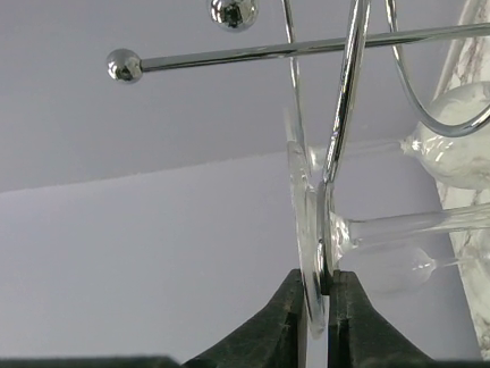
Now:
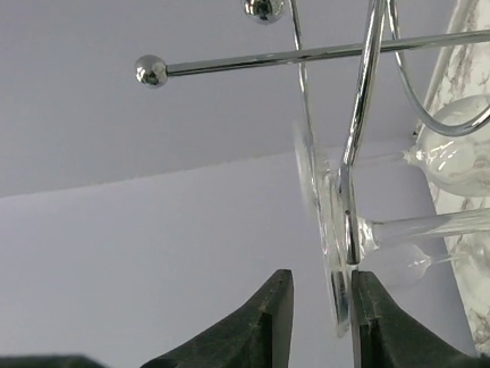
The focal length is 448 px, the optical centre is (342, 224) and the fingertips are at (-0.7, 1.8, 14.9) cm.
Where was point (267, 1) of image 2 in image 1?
[235, 7]
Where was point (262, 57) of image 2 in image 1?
[251, 50]
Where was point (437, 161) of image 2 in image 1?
[434, 152]
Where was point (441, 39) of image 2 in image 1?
[443, 32]
